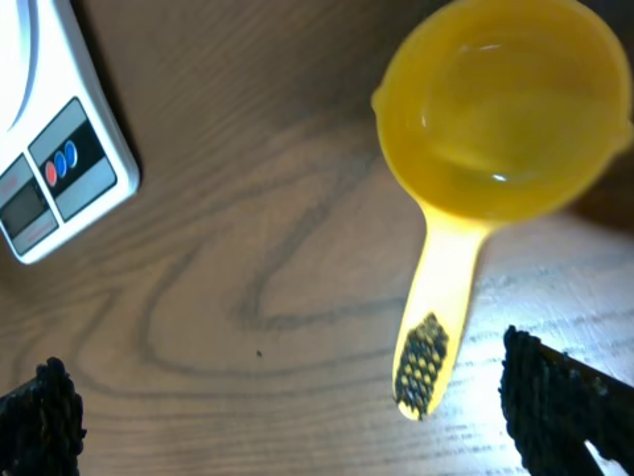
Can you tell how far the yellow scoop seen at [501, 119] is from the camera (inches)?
Approximately 5.9 in
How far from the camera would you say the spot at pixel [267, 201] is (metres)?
Approximately 0.206 m
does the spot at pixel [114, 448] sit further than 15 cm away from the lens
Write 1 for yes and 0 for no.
1
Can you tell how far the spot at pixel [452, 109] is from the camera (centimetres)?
Approximately 15.2 cm
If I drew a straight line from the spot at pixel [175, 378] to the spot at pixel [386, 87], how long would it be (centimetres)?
Approximately 21.3 cm
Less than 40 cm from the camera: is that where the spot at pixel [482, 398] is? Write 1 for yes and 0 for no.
1
